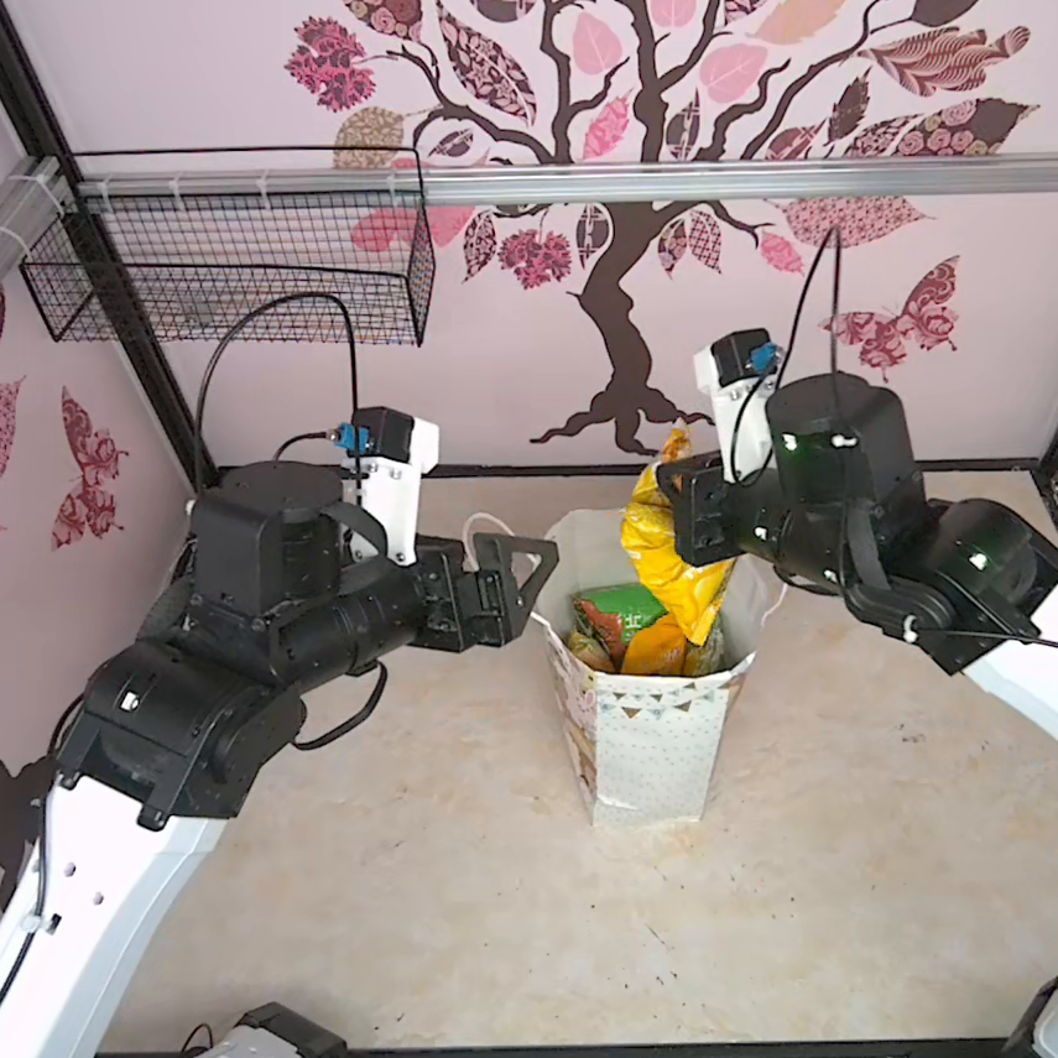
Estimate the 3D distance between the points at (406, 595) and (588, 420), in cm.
73.1
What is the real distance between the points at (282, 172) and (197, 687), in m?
0.709
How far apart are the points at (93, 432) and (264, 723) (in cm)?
75.4
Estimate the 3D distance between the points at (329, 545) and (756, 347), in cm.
28.2
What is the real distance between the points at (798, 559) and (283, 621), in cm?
29.3
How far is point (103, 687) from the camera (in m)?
0.414
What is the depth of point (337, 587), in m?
0.469
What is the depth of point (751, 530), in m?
0.561
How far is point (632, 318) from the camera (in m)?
1.121
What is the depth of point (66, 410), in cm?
96.8
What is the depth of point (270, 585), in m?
0.432
